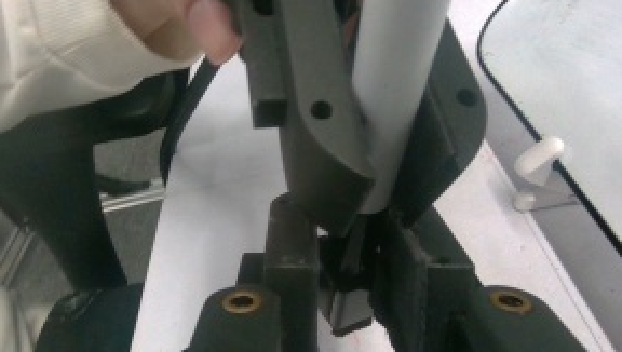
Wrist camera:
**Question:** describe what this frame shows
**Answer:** A close-up of dark gripper parts around a pale upright cylinder over a white surface, with a person's hand and cream sleeve at the upper left.

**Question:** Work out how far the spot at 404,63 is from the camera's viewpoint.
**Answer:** 7.4 centimetres

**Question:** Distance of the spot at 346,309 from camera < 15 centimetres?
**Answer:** yes

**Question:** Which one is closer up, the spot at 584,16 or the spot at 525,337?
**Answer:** the spot at 525,337

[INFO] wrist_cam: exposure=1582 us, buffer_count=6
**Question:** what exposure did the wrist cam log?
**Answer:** The logged exposure was 1582 us.

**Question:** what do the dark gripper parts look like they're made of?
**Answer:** They look like dark plastic, possibly 3D printed.

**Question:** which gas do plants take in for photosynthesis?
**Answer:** Plants take in carbon dioxide for photosynthesis.

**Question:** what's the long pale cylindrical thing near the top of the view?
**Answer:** It looks like a plain white tube or rod.

